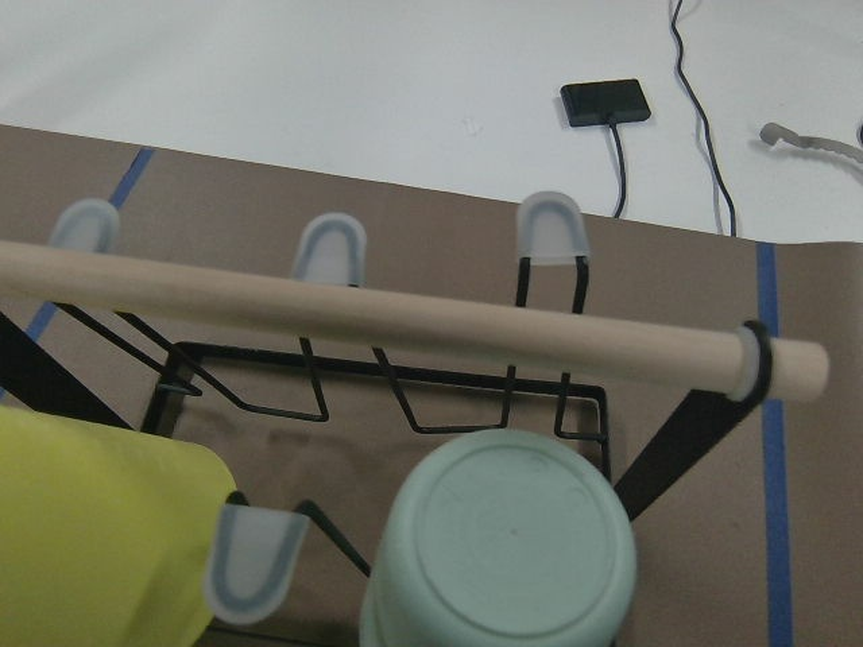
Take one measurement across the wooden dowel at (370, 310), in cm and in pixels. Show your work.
Physical size ≈ 1.3 cm
Opposite edges: (366, 343), (373, 290)
Size in pixels = √((373 − 366)² + (343 − 290)²) = 53 px
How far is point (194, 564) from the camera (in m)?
0.18
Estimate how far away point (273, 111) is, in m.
0.58
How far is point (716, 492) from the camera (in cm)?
29.8
